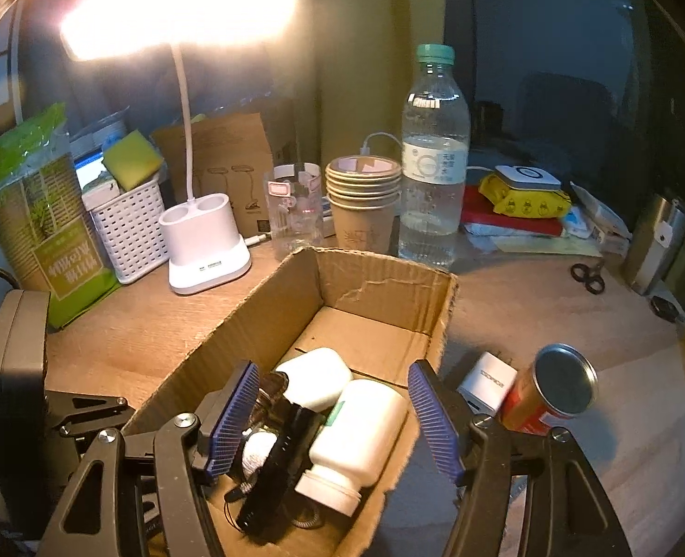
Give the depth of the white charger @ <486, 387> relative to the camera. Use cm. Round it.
Roughly 17 cm from the viewpoint.

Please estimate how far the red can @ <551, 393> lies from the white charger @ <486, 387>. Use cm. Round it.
Roughly 5 cm in a straight line.

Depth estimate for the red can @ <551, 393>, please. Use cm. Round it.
Roughly 12 cm.

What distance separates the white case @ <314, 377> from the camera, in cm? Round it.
Depth: 18 cm.

